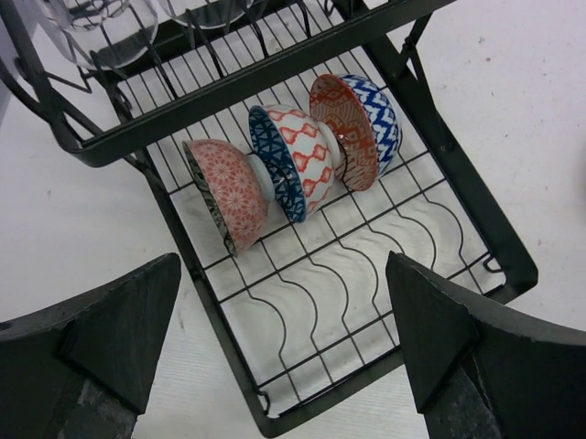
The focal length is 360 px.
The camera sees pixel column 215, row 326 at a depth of 33.0 cm.
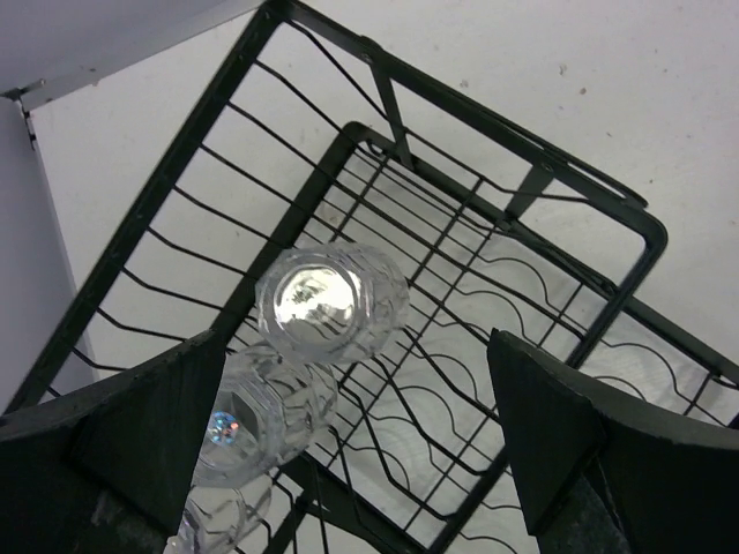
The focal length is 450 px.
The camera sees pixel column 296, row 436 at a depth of 18.9 cm.
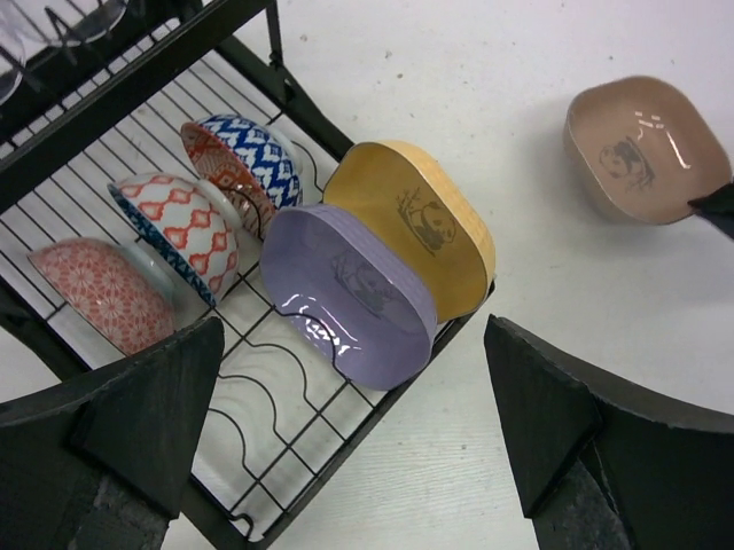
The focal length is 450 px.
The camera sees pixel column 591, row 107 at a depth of 44.9 cm.
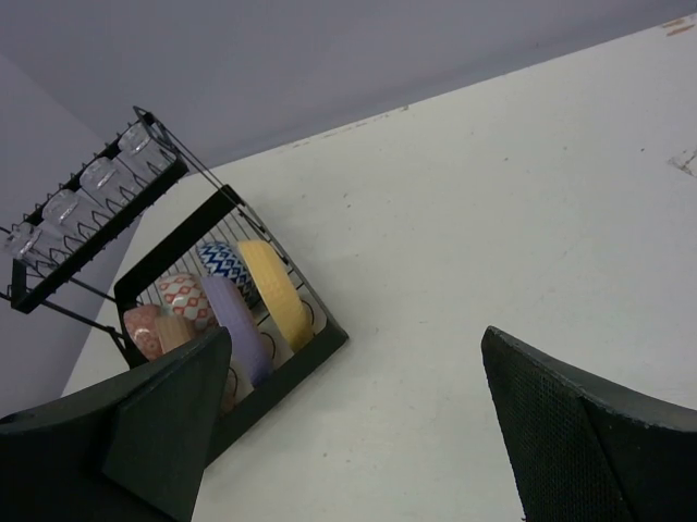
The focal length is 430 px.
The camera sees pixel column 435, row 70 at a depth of 72.0 cm.
